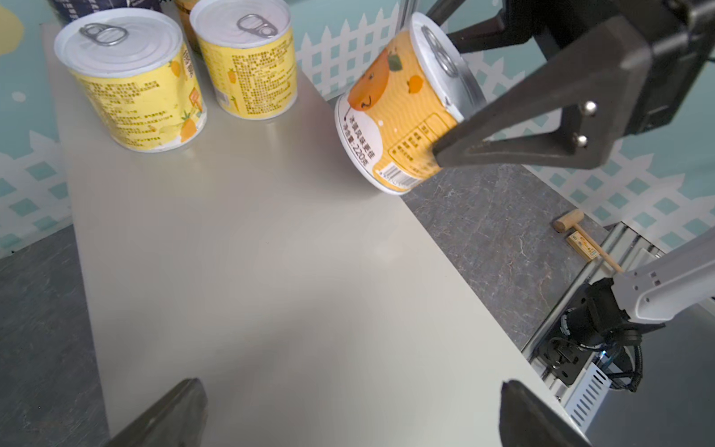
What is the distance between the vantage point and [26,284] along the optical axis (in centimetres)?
50.2

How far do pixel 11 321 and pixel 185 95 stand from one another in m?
0.55

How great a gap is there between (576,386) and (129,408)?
2.081ft

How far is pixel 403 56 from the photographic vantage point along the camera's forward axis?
0.15 meters

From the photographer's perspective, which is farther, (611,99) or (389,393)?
(389,393)

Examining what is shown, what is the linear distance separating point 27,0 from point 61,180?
0.911 feet

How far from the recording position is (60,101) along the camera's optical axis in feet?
0.81

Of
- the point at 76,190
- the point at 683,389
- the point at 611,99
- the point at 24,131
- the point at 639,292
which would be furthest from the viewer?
the point at 683,389

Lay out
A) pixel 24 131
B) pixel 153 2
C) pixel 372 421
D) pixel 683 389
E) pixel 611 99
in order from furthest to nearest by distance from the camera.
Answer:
pixel 683 389
pixel 24 131
pixel 153 2
pixel 372 421
pixel 611 99

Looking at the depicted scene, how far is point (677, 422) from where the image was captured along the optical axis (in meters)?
0.51

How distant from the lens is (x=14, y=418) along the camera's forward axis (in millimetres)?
410

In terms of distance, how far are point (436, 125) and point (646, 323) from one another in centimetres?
50.0

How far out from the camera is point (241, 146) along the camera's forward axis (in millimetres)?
245

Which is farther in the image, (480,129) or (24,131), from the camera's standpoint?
(24,131)

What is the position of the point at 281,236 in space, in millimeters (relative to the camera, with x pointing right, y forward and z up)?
(-53, 207, -9)

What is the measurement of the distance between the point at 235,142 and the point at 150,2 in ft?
0.39

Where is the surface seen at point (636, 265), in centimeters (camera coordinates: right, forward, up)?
(59.8, 65.9, -8.5)

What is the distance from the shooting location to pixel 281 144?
9.87 inches

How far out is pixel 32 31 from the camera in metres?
0.41

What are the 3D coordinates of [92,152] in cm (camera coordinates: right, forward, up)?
(-20.4, 22.5, 5.1)

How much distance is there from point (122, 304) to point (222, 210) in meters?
0.08

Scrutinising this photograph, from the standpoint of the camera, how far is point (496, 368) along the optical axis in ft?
0.58

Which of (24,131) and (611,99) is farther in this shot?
(24,131)
